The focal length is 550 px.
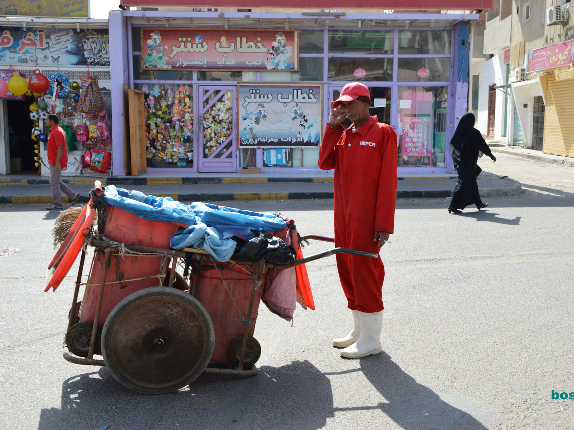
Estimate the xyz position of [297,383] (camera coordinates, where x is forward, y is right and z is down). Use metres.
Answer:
(3.52, 0.07, 1.08)

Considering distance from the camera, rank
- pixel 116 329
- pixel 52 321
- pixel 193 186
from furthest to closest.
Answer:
1. pixel 193 186
2. pixel 52 321
3. pixel 116 329

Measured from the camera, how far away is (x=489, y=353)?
3.90 meters

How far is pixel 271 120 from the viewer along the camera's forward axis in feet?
50.1

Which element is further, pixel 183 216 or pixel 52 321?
pixel 52 321

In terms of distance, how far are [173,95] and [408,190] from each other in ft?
23.0

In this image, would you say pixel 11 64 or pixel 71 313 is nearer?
pixel 71 313

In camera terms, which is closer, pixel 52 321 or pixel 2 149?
pixel 52 321

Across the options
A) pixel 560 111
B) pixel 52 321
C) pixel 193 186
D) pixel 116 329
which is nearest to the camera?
pixel 116 329

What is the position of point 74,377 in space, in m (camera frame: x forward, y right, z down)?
(3.55, -1.36, 1.05)

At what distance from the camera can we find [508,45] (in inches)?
1117

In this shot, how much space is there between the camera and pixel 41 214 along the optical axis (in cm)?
1017

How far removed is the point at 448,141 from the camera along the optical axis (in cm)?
1538

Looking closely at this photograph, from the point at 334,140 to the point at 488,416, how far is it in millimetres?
2049

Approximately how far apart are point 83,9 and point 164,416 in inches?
540

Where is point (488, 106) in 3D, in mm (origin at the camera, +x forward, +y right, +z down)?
(33336, 12306, -6659)

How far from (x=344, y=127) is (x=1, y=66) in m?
13.6

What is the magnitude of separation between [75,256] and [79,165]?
41.5 ft

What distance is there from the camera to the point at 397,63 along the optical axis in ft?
49.7

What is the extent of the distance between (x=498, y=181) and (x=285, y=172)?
5.69 meters

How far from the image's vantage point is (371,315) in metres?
3.85

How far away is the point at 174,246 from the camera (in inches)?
127

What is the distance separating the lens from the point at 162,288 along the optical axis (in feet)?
10.5
